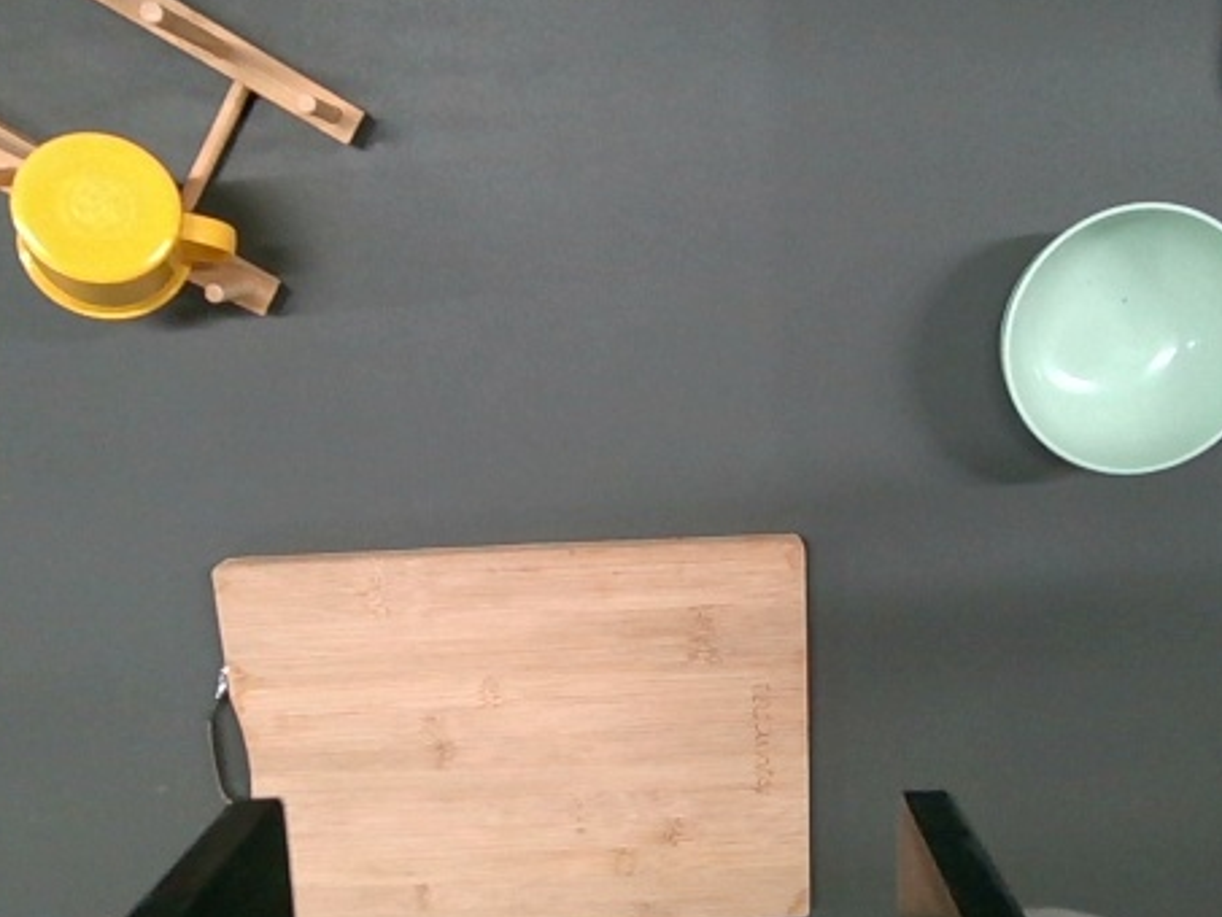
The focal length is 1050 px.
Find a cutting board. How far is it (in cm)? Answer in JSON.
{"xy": [503, 737], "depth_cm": 60.1}
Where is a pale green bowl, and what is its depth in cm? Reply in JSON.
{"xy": [1137, 327], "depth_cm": 55.3}
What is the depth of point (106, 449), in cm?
57.8
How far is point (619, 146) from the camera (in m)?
0.55
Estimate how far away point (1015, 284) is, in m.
0.56
